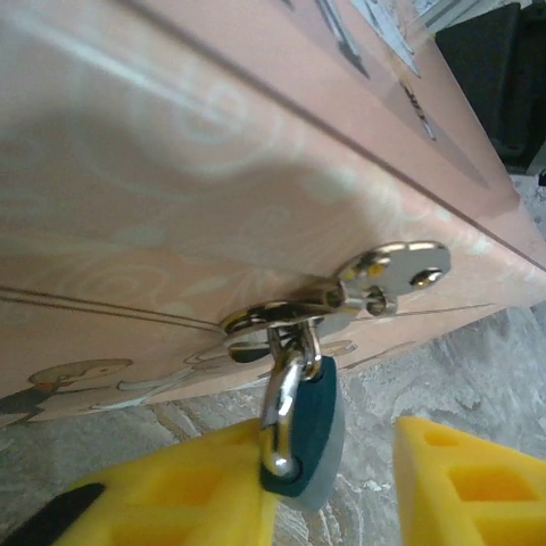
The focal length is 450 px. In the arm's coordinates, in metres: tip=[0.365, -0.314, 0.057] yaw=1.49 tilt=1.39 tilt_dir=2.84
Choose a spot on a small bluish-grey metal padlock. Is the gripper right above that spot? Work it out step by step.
Small bluish-grey metal padlock: at (303, 415)
Spot straight below the gripper: (217, 489)
Gap right in the picture ≈ -0.020 m (as if seen from straight overhead; perspective puts the point's pixel right of the landing spot)
Gap up in the picture ≈ -0.007 m (as if seen from straight overhead; perspective puts the point's pixel above the landing spot)
Picture right, in the arm's axes = (cos(yaw), sin(yaw)) = (cos(1.49), sin(1.49)) = (0.081, 0.997)
Picture up, in the arm's axes = (-sin(yaw), cos(yaw)) = (-0.997, 0.081)
Move = gap right × picture right + gap up × picture up = -0.020 × (0.081, 0.997) + (-0.007) × (-0.997, 0.081) = (0.005, -0.021) m
Target = tip + move = (0.365, -0.314) + (0.005, -0.021) = (0.370, -0.335) m
Distance to move = √(0.005² + (-0.021)²) = 0.022 m
Lined up (within 0.02 m)? 0.022 ≥ 0.02, so no
